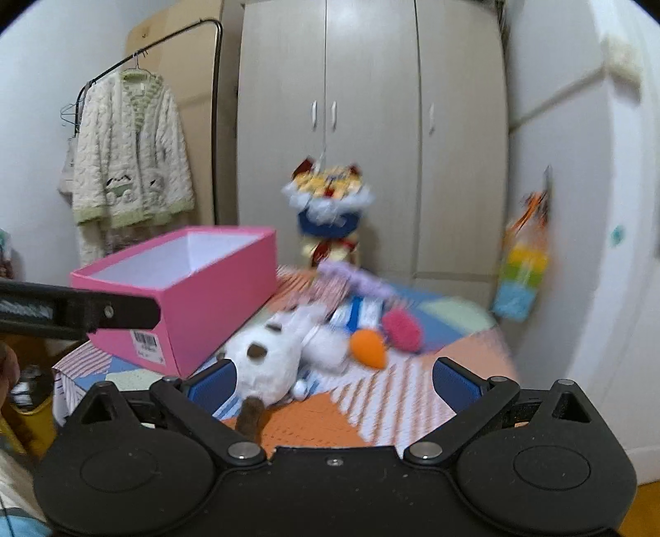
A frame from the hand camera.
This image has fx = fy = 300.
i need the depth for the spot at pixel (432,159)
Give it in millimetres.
It's 1010 mm away.
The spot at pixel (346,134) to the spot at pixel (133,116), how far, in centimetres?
About 84.4 cm apart.
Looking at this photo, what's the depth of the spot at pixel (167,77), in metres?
1.086 m or so.
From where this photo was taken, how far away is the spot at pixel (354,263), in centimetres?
The camera is 100.7 cm from the spot at pixel (354,263).
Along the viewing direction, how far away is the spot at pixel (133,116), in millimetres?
About 859 mm from the camera.
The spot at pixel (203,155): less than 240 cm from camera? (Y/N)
Y.
